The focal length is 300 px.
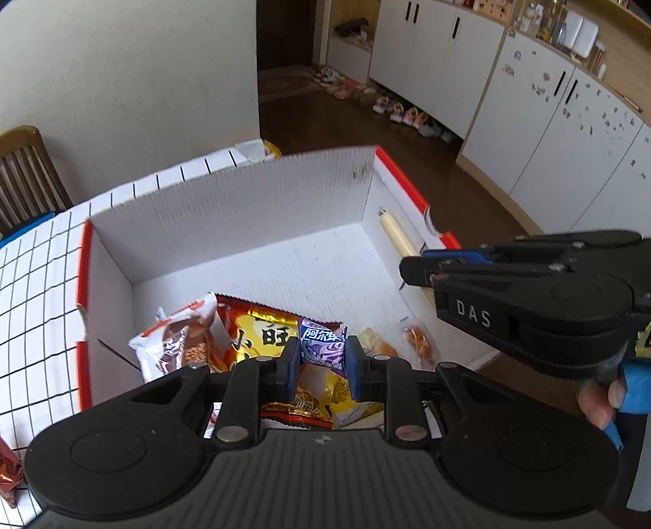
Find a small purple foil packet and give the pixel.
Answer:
(322, 344)

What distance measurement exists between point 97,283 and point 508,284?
0.846 feet

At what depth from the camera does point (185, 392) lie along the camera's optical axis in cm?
7.4

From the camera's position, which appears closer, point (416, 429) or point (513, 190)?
point (416, 429)

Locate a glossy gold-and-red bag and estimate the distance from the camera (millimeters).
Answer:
(261, 330), 202 millimeters

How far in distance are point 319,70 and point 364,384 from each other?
9.055 ft

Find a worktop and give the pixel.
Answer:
(37, 285)

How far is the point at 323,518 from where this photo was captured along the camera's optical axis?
0.121ft

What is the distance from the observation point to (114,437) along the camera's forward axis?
0.159 feet

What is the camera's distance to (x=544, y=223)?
127.3 centimetres

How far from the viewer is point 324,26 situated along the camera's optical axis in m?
1.993

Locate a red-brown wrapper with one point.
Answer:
(8, 476)

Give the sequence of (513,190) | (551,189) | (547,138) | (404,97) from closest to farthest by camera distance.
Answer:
(547,138) → (551,189) → (513,190) → (404,97)

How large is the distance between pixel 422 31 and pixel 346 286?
1888 mm

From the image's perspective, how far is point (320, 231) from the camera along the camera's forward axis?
329 mm

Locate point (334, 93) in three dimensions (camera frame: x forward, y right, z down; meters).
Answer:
(2.046, 0.092, -1.373)

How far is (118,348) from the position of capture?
197mm

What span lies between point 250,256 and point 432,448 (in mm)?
273

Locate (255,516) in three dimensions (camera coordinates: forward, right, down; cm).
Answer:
(3.7, -1.1, 4.0)

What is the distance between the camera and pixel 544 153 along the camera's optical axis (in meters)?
1.110

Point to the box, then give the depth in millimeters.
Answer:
[228, 212], 258 millimeters

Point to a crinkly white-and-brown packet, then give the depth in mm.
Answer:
(179,342), 167 mm

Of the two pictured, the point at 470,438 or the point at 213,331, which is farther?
the point at 213,331
